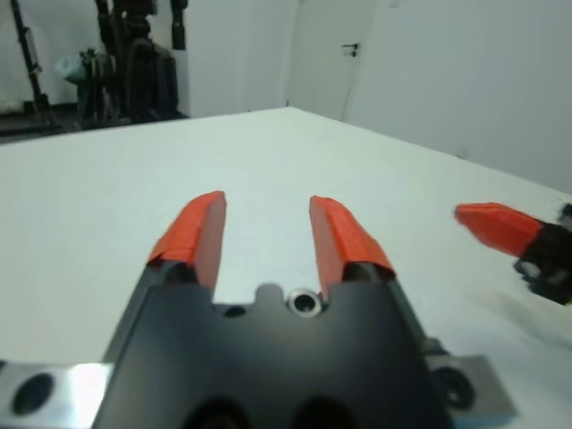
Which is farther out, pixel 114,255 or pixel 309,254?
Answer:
Pixel 309,254
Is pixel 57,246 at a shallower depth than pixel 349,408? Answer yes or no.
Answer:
No
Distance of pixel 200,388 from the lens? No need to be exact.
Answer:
0.04 m
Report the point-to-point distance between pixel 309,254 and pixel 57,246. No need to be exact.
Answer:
0.27 m
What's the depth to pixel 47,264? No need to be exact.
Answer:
0.25 m
